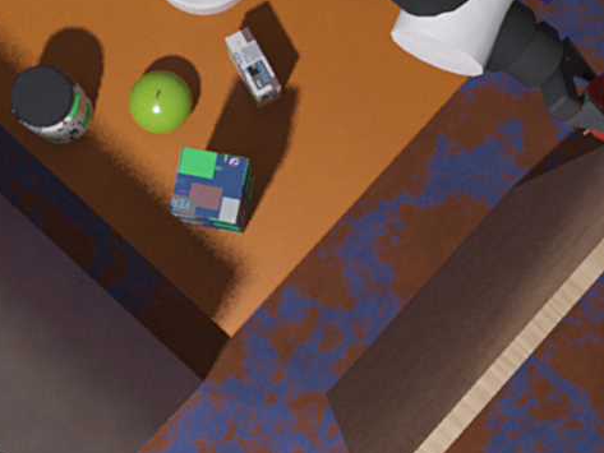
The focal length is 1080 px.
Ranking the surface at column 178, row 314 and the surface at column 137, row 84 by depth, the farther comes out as the surface at column 178, row 314.
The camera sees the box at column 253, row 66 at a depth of 121 cm.
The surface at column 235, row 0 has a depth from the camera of 128 cm.
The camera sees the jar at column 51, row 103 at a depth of 117 cm.
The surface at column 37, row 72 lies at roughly 117 cm from the camera.
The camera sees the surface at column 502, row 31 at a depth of 104 cm.
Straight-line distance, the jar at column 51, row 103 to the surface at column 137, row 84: 11 cm.
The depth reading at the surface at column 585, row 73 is 117 cm.
